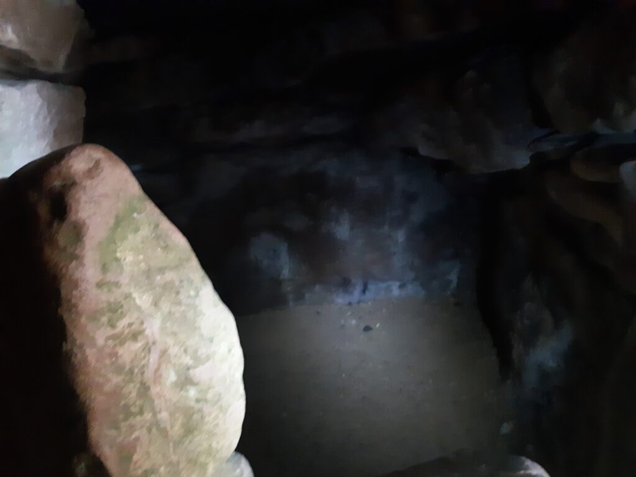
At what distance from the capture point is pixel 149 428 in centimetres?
63

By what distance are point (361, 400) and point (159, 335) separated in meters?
0.90

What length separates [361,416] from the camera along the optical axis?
138 centimetres

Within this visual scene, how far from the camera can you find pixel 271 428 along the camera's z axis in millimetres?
1373

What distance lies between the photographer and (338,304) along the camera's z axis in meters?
1.66

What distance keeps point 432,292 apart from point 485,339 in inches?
8.9

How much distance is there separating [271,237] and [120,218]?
0.96 meters

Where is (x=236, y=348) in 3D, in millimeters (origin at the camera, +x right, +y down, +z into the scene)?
(-122, 166, 761)

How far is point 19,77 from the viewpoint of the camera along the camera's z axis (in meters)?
1.12

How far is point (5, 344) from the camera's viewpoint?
24.7 inches

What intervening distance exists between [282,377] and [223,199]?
22.3 inches

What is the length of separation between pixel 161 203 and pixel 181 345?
0.95 metres

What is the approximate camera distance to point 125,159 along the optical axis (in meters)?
1.46

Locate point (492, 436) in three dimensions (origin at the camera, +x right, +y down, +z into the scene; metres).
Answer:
(0.45, 0.51, 1.31)

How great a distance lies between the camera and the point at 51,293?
1.95ft

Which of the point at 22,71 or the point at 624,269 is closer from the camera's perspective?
the point at 624,269

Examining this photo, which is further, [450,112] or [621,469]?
[450,112]

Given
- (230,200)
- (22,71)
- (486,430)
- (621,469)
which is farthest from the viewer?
(230,200)

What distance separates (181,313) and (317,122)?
2.76ft

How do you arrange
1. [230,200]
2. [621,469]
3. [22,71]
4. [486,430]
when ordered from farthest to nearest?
1. [230,200]
2. [486,430]
3. [22,71]
4. [621,469]

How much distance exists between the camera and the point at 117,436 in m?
0.60

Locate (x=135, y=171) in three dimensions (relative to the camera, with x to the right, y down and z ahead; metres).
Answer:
(-0.54, -0.20, 1.49)

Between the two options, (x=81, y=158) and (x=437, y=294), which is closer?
(x=81, y=158)
